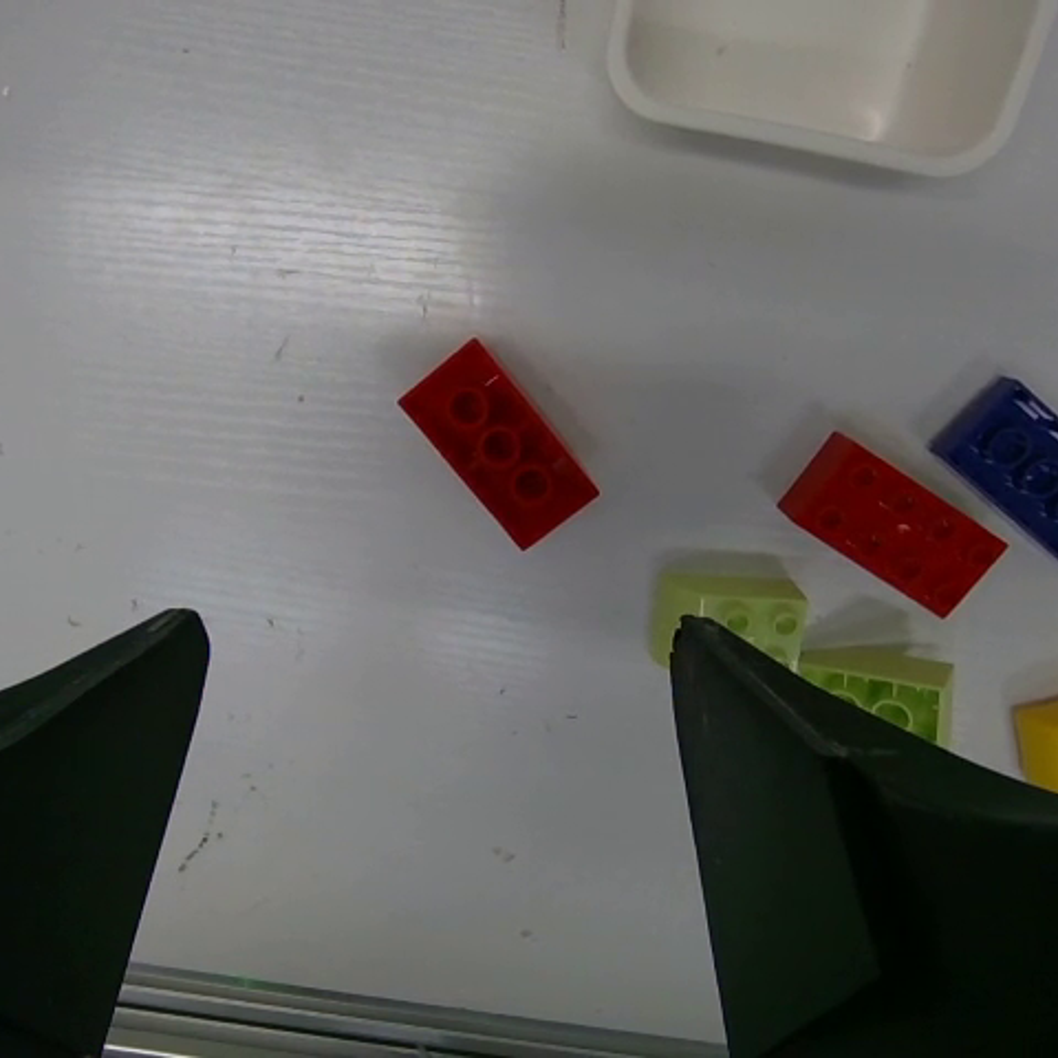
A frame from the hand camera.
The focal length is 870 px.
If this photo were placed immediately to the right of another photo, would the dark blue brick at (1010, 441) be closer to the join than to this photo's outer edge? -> no
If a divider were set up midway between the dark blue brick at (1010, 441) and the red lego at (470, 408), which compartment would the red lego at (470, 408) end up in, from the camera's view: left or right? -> left
